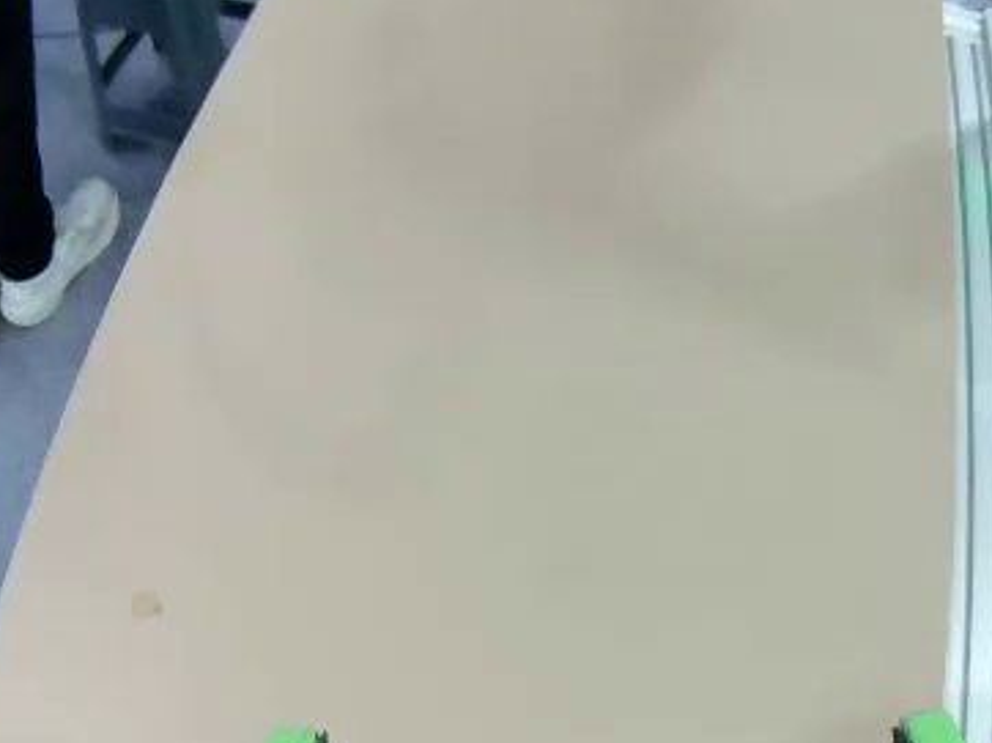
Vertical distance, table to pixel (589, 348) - 0 cm.
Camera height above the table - 58 cm.
